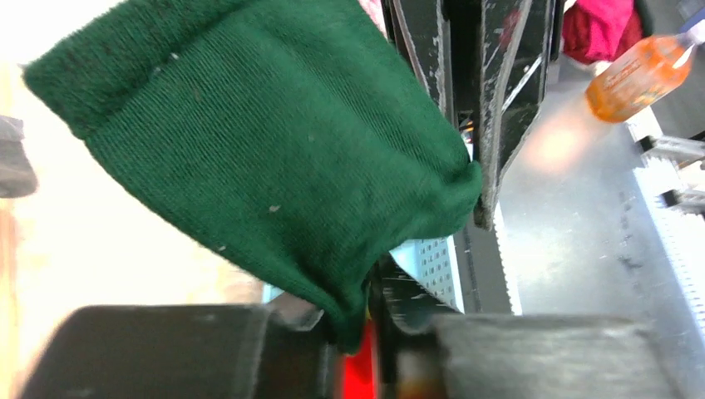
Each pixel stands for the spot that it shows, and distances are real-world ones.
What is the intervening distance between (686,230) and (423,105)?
2.743 feet

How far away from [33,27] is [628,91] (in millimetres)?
963

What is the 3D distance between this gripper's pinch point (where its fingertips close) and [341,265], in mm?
67

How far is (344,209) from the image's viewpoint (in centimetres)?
8.2

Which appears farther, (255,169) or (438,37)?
(438,37)

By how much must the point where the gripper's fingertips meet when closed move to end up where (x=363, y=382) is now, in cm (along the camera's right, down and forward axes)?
(0.5, 15.6, 19.2)

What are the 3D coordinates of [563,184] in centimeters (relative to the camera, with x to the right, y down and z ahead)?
(36.2, -2.7, 63.0)

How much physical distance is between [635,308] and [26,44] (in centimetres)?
95.3

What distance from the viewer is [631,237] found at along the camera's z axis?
2.038 feet

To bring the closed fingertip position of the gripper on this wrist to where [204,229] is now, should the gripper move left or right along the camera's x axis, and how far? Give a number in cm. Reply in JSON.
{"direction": "left", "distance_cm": 3.0}

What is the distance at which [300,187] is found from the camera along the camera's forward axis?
0.08 metres

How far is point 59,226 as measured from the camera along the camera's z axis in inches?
15.35

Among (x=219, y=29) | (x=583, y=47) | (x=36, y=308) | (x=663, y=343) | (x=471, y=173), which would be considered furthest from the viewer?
(x=583, y=47)

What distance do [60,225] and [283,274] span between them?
44.2 centimetres

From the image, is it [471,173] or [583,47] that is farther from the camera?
[583,47]

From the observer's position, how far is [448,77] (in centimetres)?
11.6

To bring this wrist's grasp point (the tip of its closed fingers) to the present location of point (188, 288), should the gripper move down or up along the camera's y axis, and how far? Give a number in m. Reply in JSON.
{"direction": "down", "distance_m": 0.081}

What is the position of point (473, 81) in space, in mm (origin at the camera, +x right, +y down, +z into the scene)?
(36, -37, 112)

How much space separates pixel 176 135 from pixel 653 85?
2.686ft

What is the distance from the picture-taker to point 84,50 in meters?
0.06

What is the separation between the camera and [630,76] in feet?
2.15

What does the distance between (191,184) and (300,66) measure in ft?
0.11

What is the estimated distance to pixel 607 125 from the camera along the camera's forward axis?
73.5 centimetres

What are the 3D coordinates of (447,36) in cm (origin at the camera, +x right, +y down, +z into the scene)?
(2.9, -5.3, 11.7)

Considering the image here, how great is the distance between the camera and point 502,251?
0.53 meters

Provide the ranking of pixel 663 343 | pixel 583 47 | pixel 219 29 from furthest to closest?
1. pixel 583 47
2. pixel 663 343
3. pixel 219 29

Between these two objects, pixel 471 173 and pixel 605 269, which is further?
pixel 605 269
